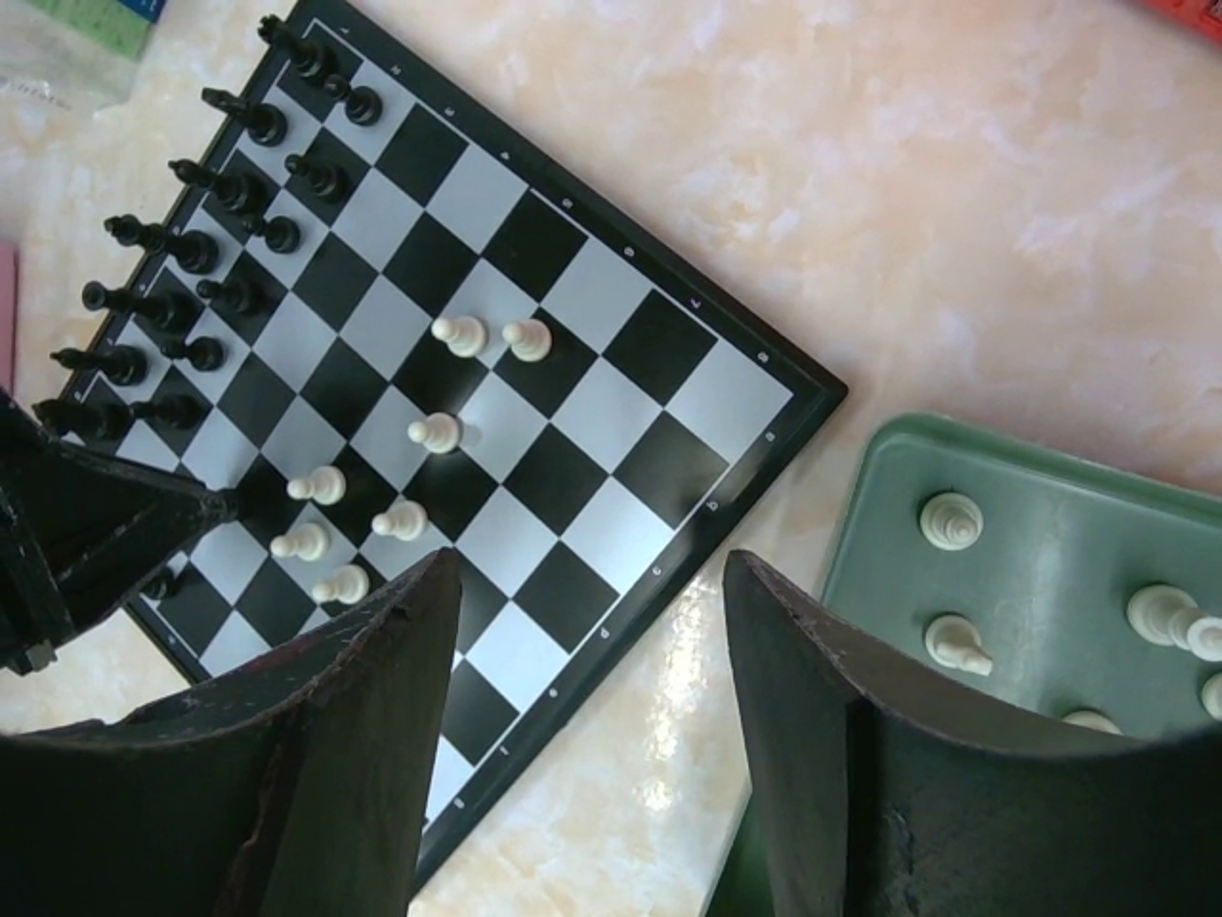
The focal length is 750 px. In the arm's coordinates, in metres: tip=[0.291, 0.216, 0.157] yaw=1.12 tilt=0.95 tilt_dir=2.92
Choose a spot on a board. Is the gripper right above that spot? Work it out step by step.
Board: pixel (613, 457)
Where the gripper would land: (701, 536)
Error right in the image ≈ -0.032 m
Error up in the image ≈ 0.029 m
Image right, in the arm's axes = (cos(yaw), sin(yaw)) = (cos(1.12), sin(1.12)) = (0.436, 0.900)
Image up, in the arm's axes = (-sin(yaw), cos(yaw)) = (-0.900, 0.436)
Move = error right * image right + error up * image up = -0.032 * (0.436, 0.900) + 0.029 * (-0.900, 0.436) = (-0.040, -0.016) m
Goal = tip + move = (0.291, 0.216) + (-0.040, -0.016) = (0.251, 0.200) m
Length of the move = sqrt((-0.040)^2 + (-0.016)^2) = 0.043 m
Lined up (within 0.02 m)? 0.043 >= 0.02, so no
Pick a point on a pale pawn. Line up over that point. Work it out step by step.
Pale pawn: pixel (464, 333)
Where the gripper would land: (701, 536)
Error right in the image ≈ -0.088 m
Error up in the image ≈ 0.077 m
Image right, in the arm's axes = (cos(yaw), sin(yaw)) = (cos(1.12), sin(1.12)) = (0.436, 0.900)
Image up, in the arm's axes = (-sin(yaw), cos(yaw)) = (-0.900, 0.436)
Move = error right * image right + error up * image up = -0.088 * (0.436, 0.900) + 0.077 * (-0.900, 0.436) = (-0.108, -0.046) m
Goal = tip + move = (0.291, 0.216) + (-0.108, -0.046) = (0.183, 0.170) m
Length of the move = sqrt((-0.108)^2 + (-0.046)^2) = 0.117 m
Lined up before moving (within 0.02 m)? 0.117 >= 0.02, so no
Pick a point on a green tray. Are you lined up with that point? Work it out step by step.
Green tray: pixel (1079, 533)
Where the gripper would land: (701, 536)
Error right in the image ≈ 0.125 m
Error up in the image ≈ 0.003 m
Image right, in the arm's axes = (cos(yaw), sin(yaw)) = (cos(1.12), sin(1.12)) = (0.436, 0.900)
Image up, in the arm's axes = (-sin(yaw), cos(yaw)) = (-0.900, 0.436)
Move = error right * image right + error up * image up = 0.125 * (0.436, 0.900) + 0.003 * (-0.900, 0.436) = (0.052, 0.114) m
Goal = tip + move = (0.291, 0.216) + (0.052, 0.114) = (0.343, 0.330) m
Length of the move = sqrt(0.052^2 + 0.114^2) = 0.125 m
Lined up (within 0.02 m)? 0.125 >= 0.02, so no
